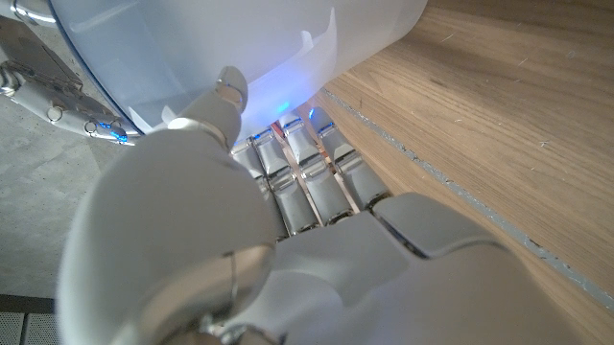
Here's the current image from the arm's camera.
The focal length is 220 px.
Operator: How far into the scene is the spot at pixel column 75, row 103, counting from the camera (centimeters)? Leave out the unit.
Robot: 23.1
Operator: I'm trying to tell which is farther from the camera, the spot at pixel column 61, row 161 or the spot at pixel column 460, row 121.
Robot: spot at pixel column 61, row 161
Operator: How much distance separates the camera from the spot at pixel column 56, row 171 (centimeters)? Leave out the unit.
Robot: 86.0
